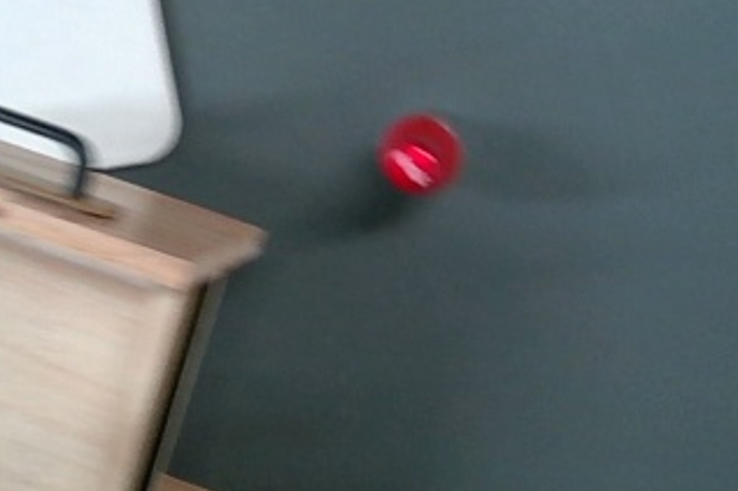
> How wide does the hand have to open to take the object at 420,154 (mm)? A rough figure will do. Digits only.
61
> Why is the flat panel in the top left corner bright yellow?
It's white, not yellow
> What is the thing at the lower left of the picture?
An open wooden drawer
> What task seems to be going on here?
It's not certain, but the robot may be about to pick up the round red object, perhaps to put it in the drawer.
